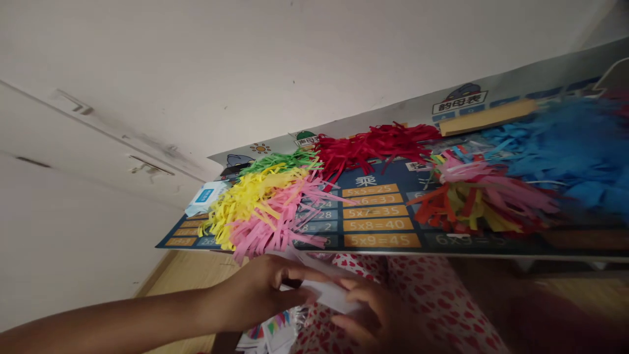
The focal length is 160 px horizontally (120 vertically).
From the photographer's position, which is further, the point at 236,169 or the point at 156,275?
the point at 156,275

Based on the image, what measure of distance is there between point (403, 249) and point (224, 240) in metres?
0.443

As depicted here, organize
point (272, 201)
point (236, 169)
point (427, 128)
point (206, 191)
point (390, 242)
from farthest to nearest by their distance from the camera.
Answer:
point (236, 169)
point (206, 191)
point (427, 128)
point (272, 201)
point (390, 242)

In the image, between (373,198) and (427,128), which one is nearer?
(373,198)

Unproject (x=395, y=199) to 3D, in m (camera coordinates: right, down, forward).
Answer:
(0.178, 0.068, 0.360)

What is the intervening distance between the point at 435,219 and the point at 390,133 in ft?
1.089

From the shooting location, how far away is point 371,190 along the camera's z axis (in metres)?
0.402

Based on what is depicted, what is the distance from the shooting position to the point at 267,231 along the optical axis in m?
0.393

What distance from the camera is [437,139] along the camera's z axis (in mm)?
447

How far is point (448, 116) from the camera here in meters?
0.485

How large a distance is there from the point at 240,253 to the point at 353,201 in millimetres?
329

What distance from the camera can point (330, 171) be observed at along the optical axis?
50.3cm

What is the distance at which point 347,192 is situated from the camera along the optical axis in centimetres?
42.2

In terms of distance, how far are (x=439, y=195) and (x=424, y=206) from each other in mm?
38

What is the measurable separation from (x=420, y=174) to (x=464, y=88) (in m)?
0.339

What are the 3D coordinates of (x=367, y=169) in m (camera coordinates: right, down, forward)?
(0.143, -0.027, 0.451)

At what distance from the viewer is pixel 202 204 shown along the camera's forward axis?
562mm

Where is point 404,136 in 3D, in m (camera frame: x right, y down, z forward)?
(0.267, -0.166, 0.482)

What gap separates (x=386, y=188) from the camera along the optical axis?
15.27 inches

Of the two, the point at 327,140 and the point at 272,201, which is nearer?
the point at 272,201

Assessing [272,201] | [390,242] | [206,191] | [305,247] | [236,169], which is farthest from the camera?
[236,169]

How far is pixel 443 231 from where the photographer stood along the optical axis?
279 mm

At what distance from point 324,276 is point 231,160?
2.583 feet
